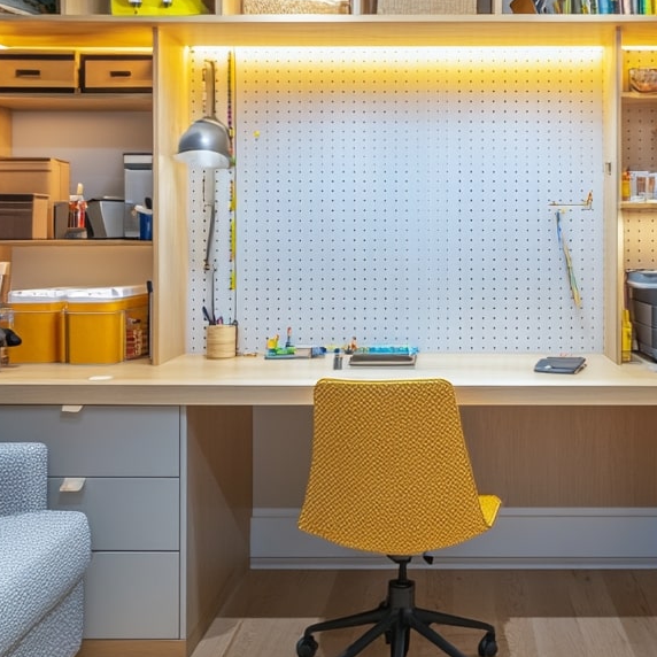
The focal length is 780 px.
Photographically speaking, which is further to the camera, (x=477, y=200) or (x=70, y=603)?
(x=477, y=200)

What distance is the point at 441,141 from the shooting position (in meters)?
2.89

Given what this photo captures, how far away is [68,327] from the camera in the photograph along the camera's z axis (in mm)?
2775

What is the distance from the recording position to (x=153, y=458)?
244 centimetres

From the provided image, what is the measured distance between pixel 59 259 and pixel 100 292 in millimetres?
443

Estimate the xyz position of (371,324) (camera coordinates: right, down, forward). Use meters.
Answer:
(0.17, -0.02, 3.00)

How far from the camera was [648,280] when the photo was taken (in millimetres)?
2610

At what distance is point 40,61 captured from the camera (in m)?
2.73

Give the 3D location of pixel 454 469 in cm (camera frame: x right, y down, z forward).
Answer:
(32, 35, 198)

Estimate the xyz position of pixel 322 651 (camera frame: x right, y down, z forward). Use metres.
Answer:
(-0.01, 1.00, 2.55)

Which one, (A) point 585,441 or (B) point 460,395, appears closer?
(B) point 460,395

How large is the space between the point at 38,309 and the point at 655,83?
225cm

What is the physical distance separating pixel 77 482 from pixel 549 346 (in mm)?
1667

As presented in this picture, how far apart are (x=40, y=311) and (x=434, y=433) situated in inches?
59.3

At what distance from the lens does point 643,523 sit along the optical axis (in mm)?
2963

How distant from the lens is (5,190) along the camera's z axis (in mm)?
2846

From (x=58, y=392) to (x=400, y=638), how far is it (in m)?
1.22

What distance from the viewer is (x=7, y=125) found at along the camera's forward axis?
3.04m

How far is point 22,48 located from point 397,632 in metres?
2.36

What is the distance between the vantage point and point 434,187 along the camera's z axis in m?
2.92
